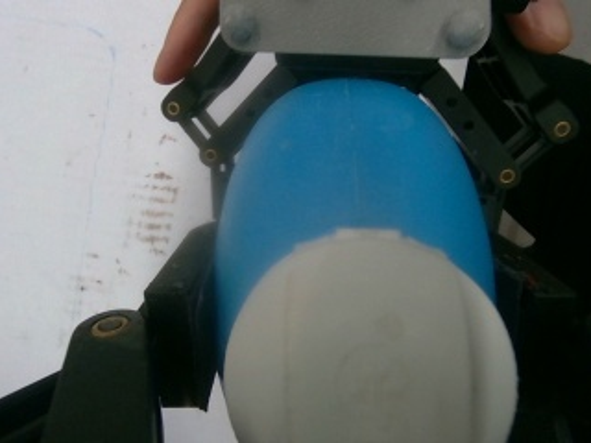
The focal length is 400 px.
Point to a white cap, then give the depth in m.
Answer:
(370, 340), 0.054 m

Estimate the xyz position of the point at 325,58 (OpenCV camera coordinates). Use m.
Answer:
(0.010, -0.053, 0.129)

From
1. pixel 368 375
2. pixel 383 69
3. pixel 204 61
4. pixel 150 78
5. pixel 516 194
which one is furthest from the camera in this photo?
pixel 516 194

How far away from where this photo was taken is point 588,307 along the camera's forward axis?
0.416 metres

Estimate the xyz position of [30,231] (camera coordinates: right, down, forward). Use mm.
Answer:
(-241, 9, 364)

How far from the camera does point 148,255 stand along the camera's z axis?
357 millimetres

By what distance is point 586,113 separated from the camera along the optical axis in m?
0.418

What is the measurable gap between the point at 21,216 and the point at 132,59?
174 millimetres

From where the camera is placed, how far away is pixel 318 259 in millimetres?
61

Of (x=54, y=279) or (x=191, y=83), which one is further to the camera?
(x=54, y=279)

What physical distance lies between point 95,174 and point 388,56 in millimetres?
315

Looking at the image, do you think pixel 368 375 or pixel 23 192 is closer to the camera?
pixel 368 375

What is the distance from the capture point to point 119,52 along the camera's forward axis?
1.166 ft

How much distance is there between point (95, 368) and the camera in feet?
0.199

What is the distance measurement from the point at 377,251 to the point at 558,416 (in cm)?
4.6

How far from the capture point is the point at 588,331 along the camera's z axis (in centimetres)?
6.6

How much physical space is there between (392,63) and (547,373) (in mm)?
98

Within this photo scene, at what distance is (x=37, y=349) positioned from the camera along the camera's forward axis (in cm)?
36.6
